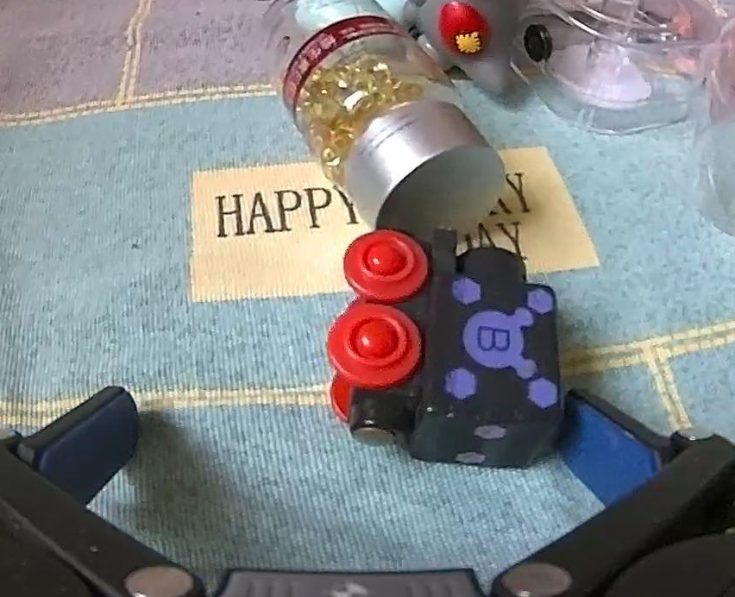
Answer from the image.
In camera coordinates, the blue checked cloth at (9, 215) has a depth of 18.6 cm.
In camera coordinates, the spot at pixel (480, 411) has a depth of 12.7 cm.
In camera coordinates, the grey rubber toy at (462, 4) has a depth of 19.8 cm.
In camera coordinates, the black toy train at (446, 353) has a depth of 13.3 cm.
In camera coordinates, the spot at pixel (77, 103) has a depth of 22.0 cm.
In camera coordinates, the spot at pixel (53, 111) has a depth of 21.7 cm.
